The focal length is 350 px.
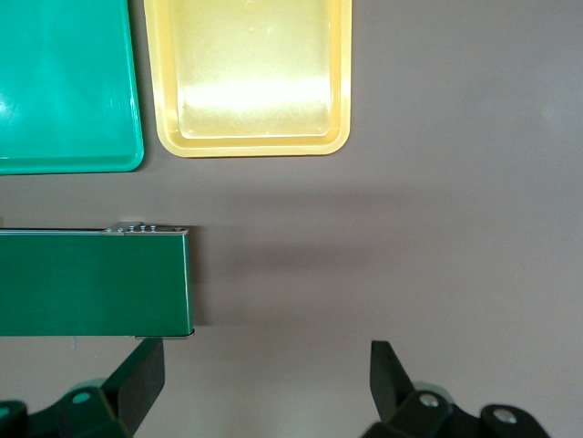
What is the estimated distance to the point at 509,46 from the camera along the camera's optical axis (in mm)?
492

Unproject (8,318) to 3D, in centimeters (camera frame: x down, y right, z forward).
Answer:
(13.6, -39.9, 48.9)

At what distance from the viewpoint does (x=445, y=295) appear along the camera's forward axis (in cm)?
57.5

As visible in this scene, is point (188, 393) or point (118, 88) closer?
point (118, 88)

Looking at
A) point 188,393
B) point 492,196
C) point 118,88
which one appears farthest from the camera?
point 188,393

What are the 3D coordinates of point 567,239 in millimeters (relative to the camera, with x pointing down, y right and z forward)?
(30, 437, 558)

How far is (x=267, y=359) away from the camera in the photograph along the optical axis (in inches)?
23.41

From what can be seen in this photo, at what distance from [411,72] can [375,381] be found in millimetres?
469

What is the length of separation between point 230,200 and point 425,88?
327 mm

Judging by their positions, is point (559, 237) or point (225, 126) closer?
point (225, 126)

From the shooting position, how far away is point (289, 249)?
21.72 inches

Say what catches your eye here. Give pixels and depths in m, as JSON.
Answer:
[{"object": "long dark green conveyor belt", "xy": [91, 284], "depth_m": 0.483}, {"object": "yellow tray", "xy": [251, 78], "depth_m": 0.493}]

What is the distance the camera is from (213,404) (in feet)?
2.01

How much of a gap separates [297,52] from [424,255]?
0.36 meters

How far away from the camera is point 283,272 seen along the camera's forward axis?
1.836ft

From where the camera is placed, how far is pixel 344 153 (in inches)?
20.48

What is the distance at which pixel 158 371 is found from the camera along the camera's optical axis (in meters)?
0.14

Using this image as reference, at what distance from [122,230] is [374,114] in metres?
0.39
